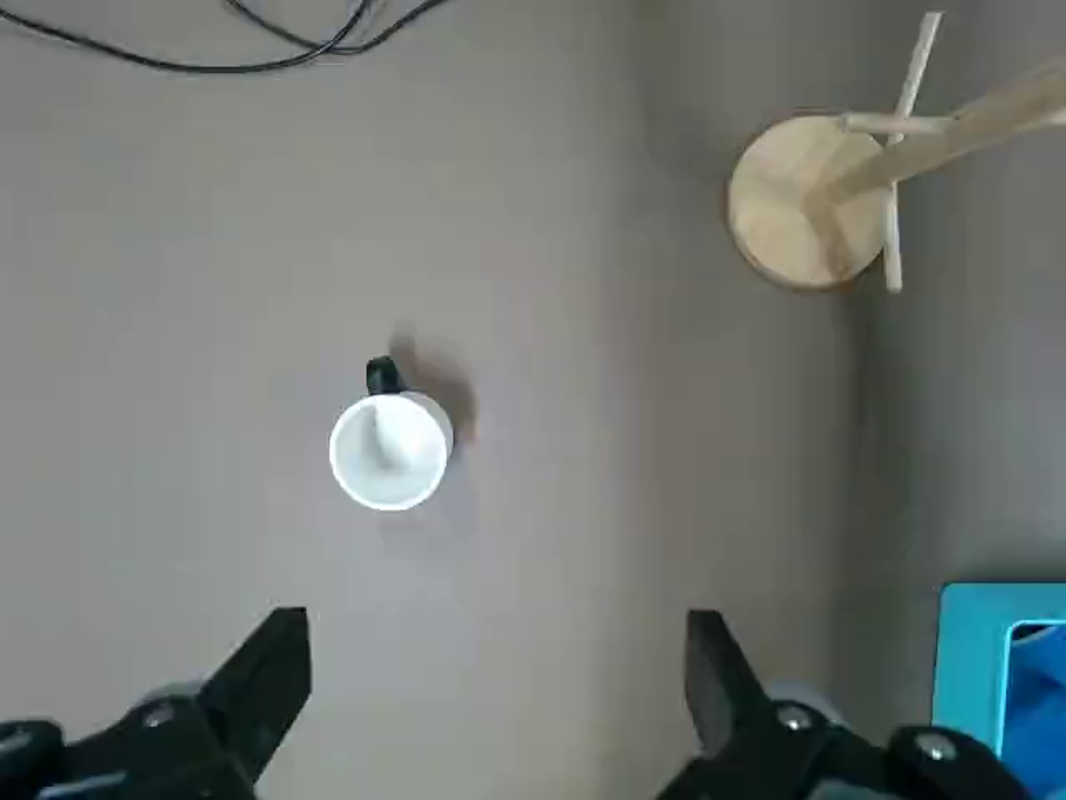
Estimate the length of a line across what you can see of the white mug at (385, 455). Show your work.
Physical span: about 10.6 cm
Opposite edges: (361, 502), (419, 393)
Span in pixels = sqrt((419 - 361)^2 + (502 - 393)^2) = 123 px
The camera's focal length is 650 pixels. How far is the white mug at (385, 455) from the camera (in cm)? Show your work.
Distance from the camera = focal length * physical span / span in pixels = 650 * 10.6 / 123 = 56.0 cm
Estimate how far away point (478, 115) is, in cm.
57.5
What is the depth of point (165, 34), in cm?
56.6
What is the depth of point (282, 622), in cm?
13.0
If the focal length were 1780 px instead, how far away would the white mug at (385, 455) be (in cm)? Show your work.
Distance from the camera = focal length * physical span / span in pixels = 1780 * 10.6 / 123 = 153.4 cm
